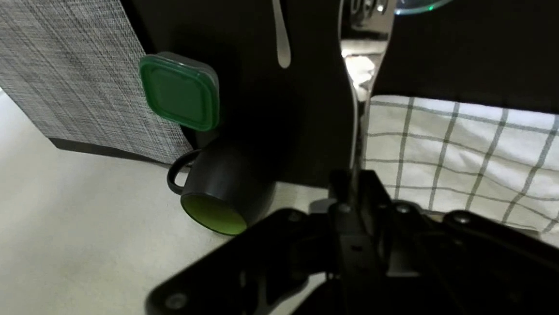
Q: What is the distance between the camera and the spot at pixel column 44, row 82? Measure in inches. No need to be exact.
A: 21 in
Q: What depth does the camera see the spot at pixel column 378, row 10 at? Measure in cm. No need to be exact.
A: 14 cm
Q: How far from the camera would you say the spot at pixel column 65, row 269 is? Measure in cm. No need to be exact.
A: 49 cm
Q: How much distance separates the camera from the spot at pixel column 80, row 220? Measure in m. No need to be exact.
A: 0.55 m
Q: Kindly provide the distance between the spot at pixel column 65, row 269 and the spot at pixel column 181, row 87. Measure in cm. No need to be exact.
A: 32 cm
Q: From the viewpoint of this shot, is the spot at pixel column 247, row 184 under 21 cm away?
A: no
